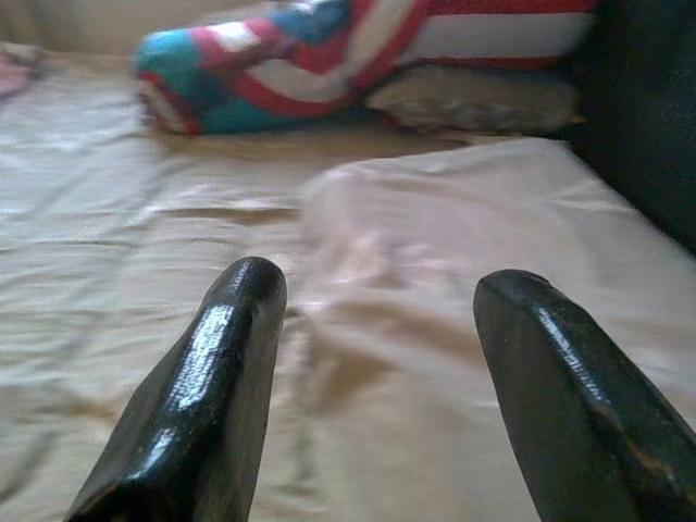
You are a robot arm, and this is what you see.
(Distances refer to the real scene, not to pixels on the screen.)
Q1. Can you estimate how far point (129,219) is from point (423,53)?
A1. 57.4 centimeters

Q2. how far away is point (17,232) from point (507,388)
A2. 69.0 centimeters

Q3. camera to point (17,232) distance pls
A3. 58.1 centimeters

